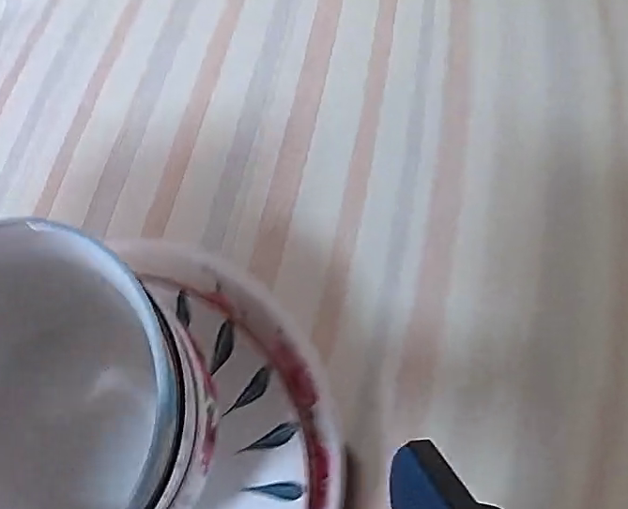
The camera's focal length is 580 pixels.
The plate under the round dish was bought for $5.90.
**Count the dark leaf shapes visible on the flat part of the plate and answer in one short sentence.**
There are five dark leaf shapes visible.

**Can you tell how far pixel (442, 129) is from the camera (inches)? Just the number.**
11.8

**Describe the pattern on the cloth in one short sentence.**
The cloth has pinkish and greyish stripes on a pale background.

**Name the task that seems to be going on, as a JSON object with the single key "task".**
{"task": "handling or stacking dishes"}

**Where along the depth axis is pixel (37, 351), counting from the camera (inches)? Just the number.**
7.9

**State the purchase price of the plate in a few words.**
$5.90

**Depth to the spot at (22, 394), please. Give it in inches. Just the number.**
7.9

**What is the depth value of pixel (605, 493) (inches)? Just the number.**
8.5

